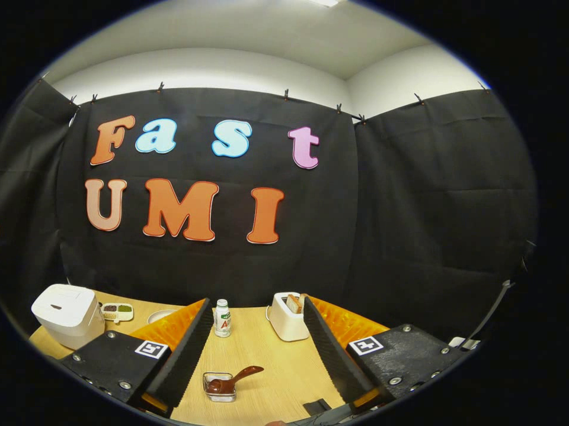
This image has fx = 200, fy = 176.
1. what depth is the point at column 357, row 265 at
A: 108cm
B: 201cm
A: 108cm
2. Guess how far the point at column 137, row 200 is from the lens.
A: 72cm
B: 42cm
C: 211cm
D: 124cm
A: 72cm
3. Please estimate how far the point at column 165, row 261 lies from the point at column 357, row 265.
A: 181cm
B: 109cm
B: 109cm
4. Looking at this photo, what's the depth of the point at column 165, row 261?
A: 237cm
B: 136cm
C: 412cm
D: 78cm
D: 78cm
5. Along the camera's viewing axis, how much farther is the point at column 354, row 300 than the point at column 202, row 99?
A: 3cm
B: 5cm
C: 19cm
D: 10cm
C: 19cm
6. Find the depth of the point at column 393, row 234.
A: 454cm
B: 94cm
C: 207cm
B: 94cm
